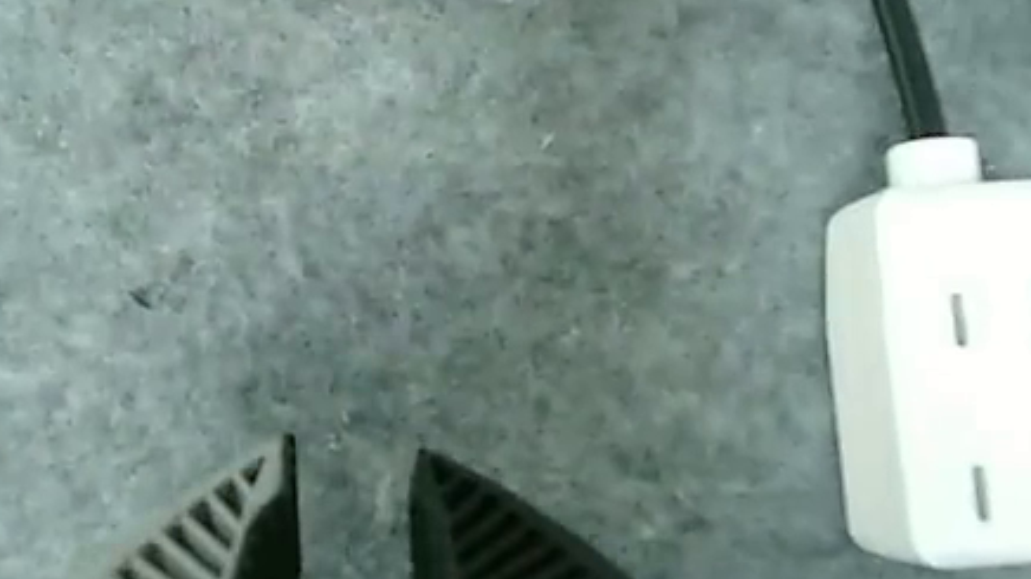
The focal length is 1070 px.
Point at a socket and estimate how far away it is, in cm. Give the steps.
Location: (975, 362)
Edges: (948, 140), (995, 565)
Apparent size = √((995 - 948)² + (565 - 140)²) = 428 px
Actual size ≈ 5.1 cm
Depth = focal length × actual size / apparent size = 1070 × 5.1 / 428 = 12.8 cm
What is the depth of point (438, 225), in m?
0.143
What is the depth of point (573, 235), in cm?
14.4
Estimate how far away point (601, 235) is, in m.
0.144
